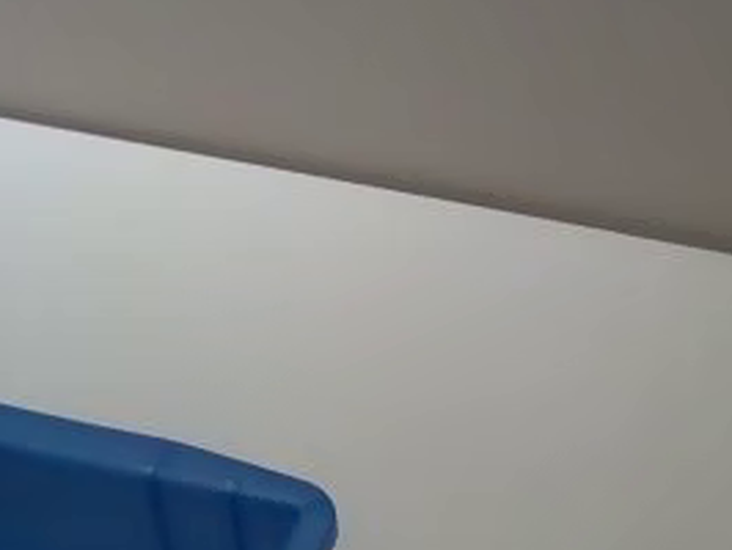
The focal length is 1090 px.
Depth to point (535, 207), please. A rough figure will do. about 21 inches
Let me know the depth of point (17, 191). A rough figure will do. about 21 inches
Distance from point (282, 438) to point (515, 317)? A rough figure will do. about 5 inches
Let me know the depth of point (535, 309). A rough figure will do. about 18 inches
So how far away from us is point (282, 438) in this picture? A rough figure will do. about 16 inches
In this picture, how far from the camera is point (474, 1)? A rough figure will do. about 19 inches
